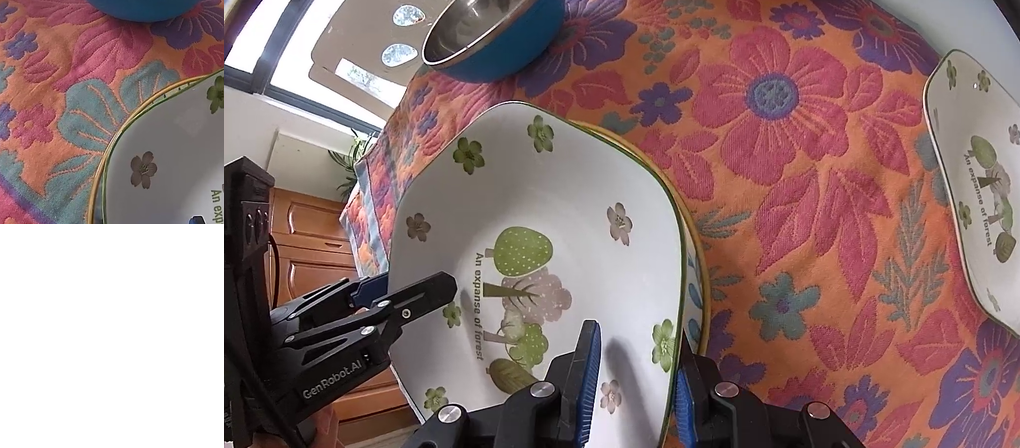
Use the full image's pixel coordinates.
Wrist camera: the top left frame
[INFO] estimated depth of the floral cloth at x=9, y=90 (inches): 7.0
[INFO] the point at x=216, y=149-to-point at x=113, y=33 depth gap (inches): 2.8
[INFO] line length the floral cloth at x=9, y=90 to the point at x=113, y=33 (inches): 3.8
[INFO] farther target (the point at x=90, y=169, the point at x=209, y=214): point at x=90, y=169
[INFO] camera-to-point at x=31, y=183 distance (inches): 5.9
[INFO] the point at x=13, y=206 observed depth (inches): 5.7
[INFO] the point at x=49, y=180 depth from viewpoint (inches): 6.0
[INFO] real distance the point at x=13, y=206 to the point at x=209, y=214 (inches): 5.0
